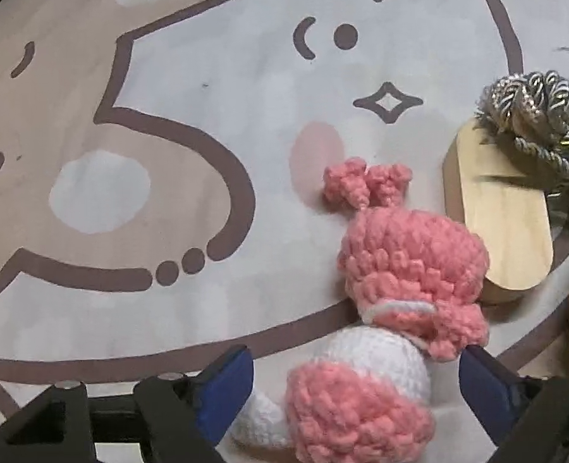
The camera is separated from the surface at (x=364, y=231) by 177mm.
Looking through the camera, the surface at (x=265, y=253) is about 220mm away.
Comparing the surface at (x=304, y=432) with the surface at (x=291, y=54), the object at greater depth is the surface at (x=291, y=54).
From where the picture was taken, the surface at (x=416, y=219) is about 169mm away.
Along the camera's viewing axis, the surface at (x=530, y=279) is 184mm out.
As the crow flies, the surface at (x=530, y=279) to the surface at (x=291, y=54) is 182mm.
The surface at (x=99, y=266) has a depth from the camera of 224mm.
